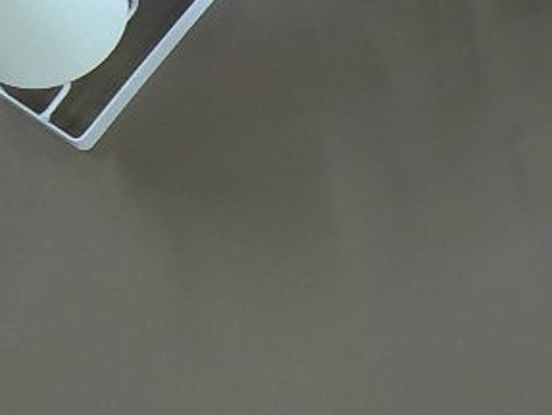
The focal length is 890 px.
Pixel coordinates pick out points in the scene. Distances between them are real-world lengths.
1. How long would a straight line from the point at (529, 258) to the point at (533, 171) be? Use a full sentence.
The point at (533, 171) lies at a distance from the point at (529, 258) of about 1.7 inches.
2. How long would a straight line from the point at (245, 312) to the point at (99, 150) be? Use a full sentence.
The point at (99, 150) lies at a distance from the point at (245, 312) of about 4.7 inches.
3. How long would a straight line from the point at (235, 306) to the point at (551, 235) be? Use a full sentence.
The point at (551, 235) lies at a distance from the point at (235, 306) of about 6.5 inches.
4. Need depth of the point at (87, 139) from the camera. Use a full sentence.
Along the camera's viewing axis, the point at (87, 139) is 19.4 inches out.
5. Tell me the distance between the camera and the point at (551, 235). Use a full sentence.
From where the picture was taken, the point at (551, 235) is about 17.1 inches away.
6. I want to know how far the point at (533, 171) is from the camera. Use a full sentence.
Seen from the camera, the point at (533, 171) lies at a depth of 17.4 inches.
